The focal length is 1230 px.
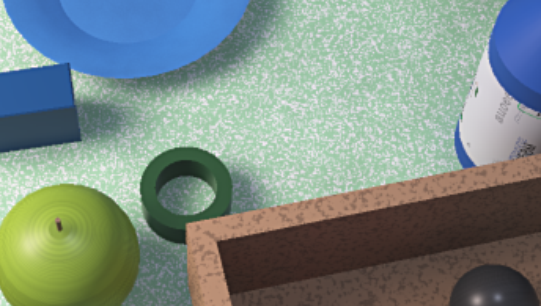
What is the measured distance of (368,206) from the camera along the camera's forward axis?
57.1cm

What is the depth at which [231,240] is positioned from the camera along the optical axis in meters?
0.563

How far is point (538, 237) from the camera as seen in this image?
648 mm

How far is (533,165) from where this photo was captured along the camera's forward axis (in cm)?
58.5

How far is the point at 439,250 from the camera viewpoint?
25.11 inches

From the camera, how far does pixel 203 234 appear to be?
1.838 ft

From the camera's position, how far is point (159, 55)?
677 mm
